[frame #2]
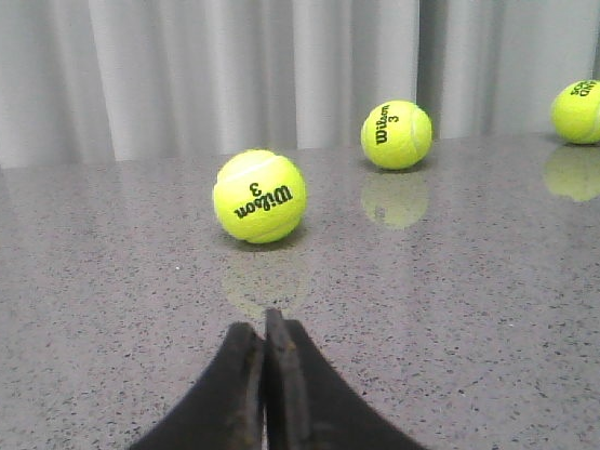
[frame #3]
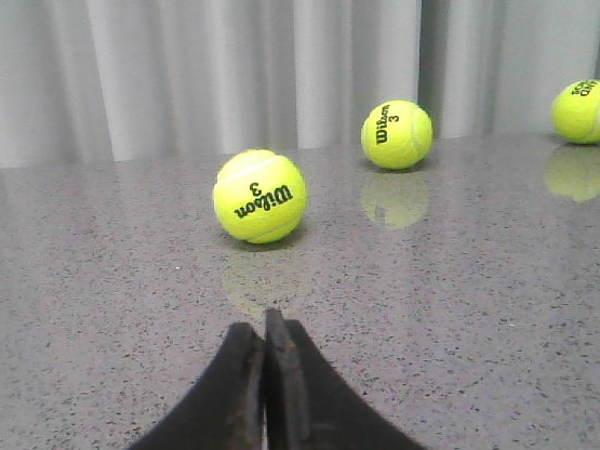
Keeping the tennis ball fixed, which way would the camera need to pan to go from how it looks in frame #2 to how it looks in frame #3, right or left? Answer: left
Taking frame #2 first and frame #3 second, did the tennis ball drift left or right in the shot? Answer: right
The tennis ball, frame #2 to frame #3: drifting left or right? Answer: right
